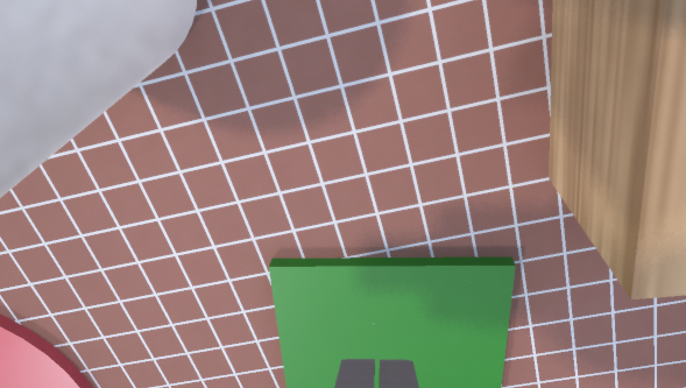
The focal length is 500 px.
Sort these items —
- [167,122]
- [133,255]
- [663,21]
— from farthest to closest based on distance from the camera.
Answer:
1. [133,255]
2. [167,122]
3. [663,21]

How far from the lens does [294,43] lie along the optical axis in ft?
0.400

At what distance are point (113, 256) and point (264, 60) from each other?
7.8 centimetres

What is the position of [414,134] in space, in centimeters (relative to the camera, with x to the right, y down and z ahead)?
(1.9, -1.5, 12.9)

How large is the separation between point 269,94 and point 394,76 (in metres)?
0.032

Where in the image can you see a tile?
(398, 323)

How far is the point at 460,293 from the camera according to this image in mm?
145

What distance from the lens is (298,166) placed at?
136 millimetres

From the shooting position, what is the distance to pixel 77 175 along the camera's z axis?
143 millimetres

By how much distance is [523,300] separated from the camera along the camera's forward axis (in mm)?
149

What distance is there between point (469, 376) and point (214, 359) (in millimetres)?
85

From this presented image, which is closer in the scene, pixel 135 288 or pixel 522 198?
pixel 522 198

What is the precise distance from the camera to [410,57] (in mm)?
121

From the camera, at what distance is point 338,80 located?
125 mm

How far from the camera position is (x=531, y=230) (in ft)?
0.455

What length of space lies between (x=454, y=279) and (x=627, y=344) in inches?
2.49

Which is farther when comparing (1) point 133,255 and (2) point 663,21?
(1) point 133,255

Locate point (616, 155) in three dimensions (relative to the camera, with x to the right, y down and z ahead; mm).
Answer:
(48, -7, 85)
